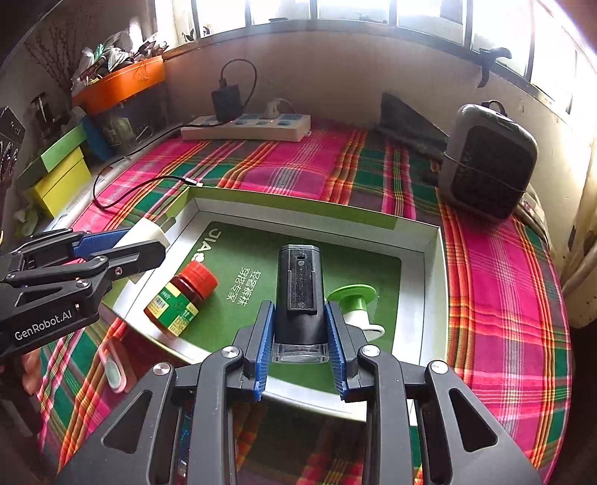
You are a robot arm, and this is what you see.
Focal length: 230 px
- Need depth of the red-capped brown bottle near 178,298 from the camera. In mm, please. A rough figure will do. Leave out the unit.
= 138
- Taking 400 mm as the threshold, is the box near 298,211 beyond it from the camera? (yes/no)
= No.
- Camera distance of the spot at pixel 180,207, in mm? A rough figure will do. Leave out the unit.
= 209
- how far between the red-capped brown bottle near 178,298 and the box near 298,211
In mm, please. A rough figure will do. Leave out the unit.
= 120
